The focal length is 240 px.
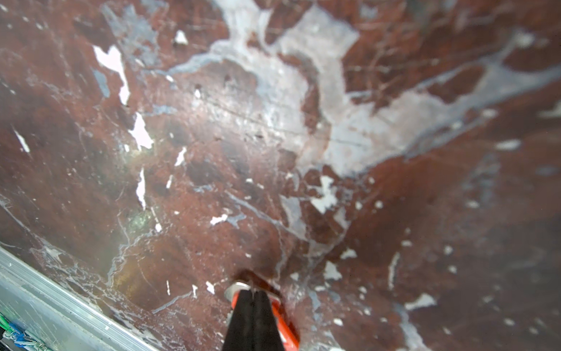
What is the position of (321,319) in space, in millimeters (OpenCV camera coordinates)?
(17, 58, 111)

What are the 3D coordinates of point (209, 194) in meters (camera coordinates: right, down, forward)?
(-0.027, 0.006, 0.088)

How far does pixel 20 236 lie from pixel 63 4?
8.60 inches

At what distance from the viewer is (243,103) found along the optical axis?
0.065 m

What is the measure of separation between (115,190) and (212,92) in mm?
75

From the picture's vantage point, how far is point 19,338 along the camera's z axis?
46.7 cm

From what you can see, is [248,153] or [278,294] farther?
[278,294]

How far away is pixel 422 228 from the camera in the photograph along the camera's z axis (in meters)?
0.072

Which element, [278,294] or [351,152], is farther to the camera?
[278,294]

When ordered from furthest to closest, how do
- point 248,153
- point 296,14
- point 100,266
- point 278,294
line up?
point 100,266 > point 278,294 > point 248,153 > point 296,14

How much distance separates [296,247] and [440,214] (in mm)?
44

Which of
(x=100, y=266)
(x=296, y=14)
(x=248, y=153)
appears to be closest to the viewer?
(x=296, y=14)

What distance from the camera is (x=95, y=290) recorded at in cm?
18.9

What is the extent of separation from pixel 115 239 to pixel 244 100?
0.119 m

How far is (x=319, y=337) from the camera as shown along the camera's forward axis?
11.9cm

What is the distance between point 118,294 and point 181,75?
0.184 meters

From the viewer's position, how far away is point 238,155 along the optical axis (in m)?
0.075

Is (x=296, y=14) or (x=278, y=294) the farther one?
(x=278, y=294)

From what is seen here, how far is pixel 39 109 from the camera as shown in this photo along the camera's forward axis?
8.9cm

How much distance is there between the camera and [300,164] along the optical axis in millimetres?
71

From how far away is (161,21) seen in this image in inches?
2.29

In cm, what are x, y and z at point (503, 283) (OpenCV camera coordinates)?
(5.9, 2.7, 7.5)

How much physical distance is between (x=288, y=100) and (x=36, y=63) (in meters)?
0.095
